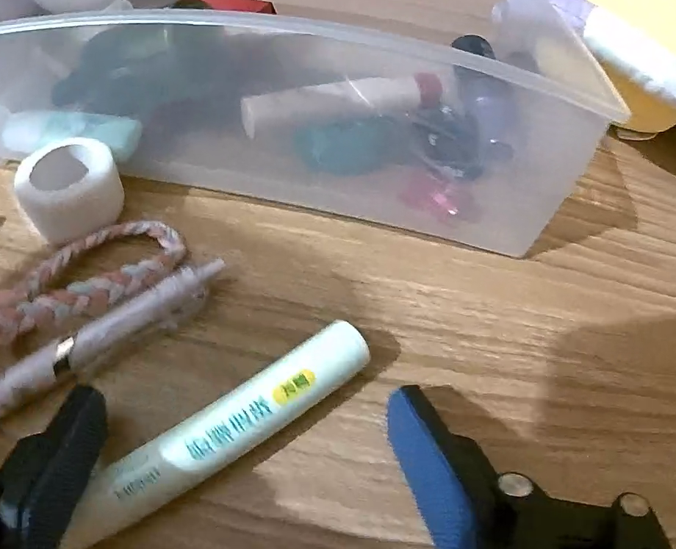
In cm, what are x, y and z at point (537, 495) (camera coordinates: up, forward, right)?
(-4.1, 7.4, 4.1)

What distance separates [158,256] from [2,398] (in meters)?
0.07

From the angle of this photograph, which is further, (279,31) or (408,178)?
(408,178)

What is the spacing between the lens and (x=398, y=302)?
150 millimetres

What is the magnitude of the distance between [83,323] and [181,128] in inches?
2.89

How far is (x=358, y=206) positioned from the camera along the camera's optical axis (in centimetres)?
16.2

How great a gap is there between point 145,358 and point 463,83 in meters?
0.12

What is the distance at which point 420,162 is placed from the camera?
0.14 m

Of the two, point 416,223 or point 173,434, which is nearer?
point 173,434

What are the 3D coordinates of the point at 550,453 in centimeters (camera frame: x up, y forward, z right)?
(-5.4, 12.4, 7.0)

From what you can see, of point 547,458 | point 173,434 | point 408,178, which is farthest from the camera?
point 408,178

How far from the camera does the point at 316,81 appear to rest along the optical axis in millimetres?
121

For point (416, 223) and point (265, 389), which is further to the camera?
point (416, 223)

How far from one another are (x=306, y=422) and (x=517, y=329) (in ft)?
0.26

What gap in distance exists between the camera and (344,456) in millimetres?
118

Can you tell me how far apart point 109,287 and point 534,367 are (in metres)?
0.14

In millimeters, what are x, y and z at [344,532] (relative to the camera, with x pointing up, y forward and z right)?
(-66, 105, 4)

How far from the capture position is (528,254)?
0.17 m

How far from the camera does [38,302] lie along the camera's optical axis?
0.11m

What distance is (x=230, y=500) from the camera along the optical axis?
0.346ft

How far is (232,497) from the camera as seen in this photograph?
0.11 meters

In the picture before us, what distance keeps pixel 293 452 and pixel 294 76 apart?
0.343ft

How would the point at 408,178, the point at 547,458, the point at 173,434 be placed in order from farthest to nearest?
the point at 408,178 → the point at 547,458 → the point at 173,434
